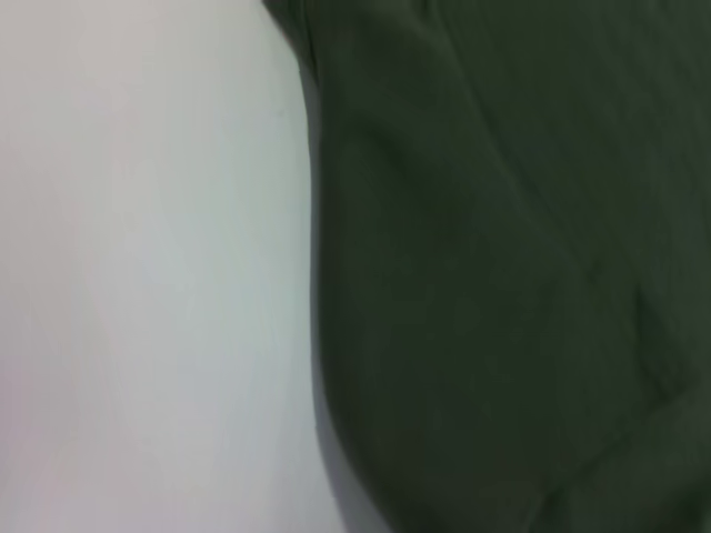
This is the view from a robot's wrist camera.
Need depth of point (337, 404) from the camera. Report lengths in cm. 20.4 centimeters or so.
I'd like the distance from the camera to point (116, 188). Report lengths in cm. It's roughly 19.1 centimeters from the lens.
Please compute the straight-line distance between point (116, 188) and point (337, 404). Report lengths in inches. Roughly 3.5 inches.
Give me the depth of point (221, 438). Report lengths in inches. 7.3 inches from the camera.
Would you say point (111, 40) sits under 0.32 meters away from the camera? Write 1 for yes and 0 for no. 1
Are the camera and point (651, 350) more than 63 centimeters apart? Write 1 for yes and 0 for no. 0
